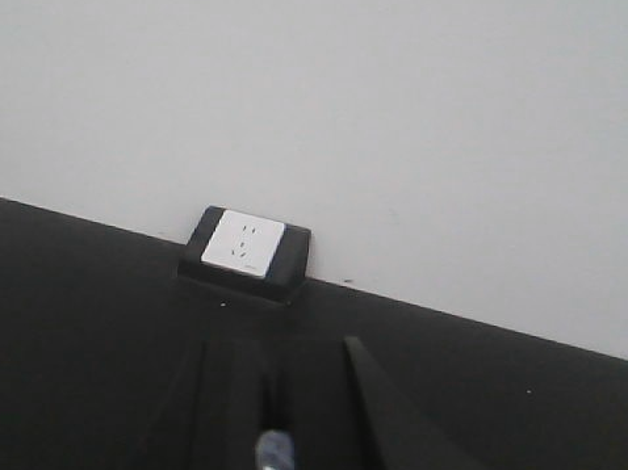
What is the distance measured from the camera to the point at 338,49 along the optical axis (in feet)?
2.447

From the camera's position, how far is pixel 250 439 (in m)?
0.087

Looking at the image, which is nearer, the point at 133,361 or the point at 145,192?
the point at 133,361

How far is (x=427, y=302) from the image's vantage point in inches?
32.31

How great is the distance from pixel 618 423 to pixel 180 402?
65.9cm

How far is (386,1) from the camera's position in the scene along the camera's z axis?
71.5cm

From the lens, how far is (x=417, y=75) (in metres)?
0.733

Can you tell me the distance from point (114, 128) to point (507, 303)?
550 millimetres

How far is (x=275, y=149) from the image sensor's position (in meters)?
0.806

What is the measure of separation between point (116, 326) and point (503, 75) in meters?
0.491

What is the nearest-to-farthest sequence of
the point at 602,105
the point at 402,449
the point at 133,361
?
the point at 402,449
the point at 133,361
the point at 602,105

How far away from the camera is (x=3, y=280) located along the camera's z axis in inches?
28.42

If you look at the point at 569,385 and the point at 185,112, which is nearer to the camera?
the point at 569,385

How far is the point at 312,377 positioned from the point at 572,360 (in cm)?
72.1

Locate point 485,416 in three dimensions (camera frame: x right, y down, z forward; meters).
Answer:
(0.161, 0.172, 0.632)

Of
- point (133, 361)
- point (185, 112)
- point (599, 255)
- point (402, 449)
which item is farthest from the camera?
point (185, 112)

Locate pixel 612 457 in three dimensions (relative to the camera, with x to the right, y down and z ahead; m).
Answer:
(0.265, 0.198, 0.606)

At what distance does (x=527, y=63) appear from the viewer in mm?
700

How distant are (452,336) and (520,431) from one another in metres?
0.158

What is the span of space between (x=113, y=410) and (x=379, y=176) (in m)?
0.406

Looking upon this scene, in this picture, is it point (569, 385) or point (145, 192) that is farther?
point (145, 192)

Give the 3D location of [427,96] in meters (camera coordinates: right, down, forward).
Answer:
(0.128, -0.157, 0.737)

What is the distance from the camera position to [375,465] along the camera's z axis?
83 millimetres
